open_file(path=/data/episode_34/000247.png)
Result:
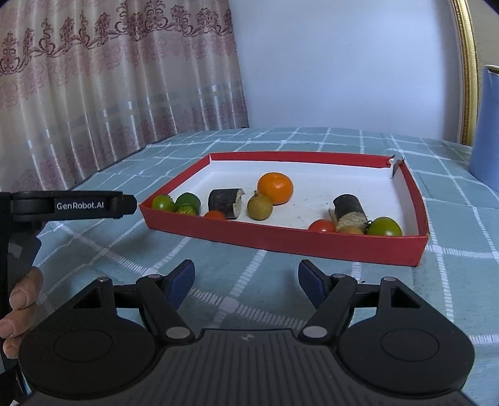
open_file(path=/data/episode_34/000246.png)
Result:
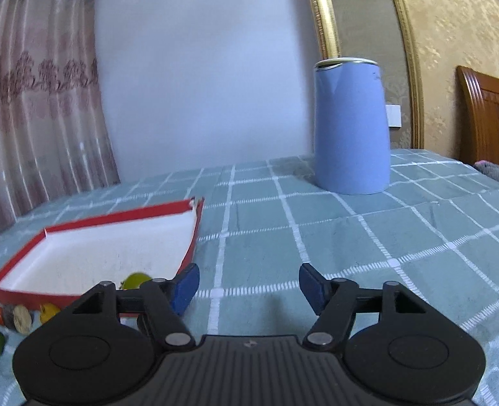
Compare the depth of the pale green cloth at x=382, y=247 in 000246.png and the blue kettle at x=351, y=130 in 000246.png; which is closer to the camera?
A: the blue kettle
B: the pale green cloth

B

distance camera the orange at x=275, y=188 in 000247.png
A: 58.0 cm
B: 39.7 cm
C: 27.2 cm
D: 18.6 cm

C

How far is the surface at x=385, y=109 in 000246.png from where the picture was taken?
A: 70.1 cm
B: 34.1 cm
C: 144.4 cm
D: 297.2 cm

B

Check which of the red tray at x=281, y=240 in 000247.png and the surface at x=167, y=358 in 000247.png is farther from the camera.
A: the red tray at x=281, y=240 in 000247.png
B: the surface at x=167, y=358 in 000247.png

A

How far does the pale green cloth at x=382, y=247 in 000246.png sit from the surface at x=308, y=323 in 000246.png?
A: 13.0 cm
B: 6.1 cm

A

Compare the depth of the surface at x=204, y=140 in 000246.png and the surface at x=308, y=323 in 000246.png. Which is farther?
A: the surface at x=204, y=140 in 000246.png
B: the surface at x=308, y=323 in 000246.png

A

